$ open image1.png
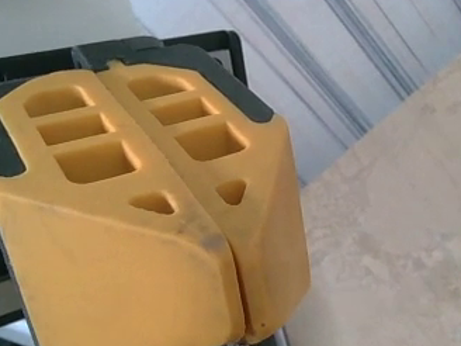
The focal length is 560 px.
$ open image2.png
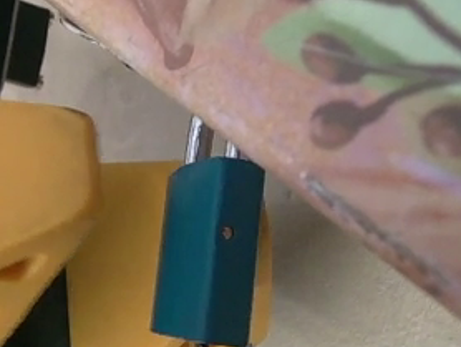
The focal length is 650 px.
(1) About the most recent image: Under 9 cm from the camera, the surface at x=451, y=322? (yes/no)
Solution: No
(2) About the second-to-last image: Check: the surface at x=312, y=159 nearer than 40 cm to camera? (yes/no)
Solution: No
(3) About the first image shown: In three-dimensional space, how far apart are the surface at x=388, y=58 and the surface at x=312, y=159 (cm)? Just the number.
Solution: 15.9
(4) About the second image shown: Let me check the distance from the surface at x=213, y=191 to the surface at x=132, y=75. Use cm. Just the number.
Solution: 15.9
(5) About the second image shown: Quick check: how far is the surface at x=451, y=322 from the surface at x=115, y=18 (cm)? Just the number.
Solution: 9.8
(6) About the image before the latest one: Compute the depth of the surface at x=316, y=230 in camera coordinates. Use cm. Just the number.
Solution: 59.8
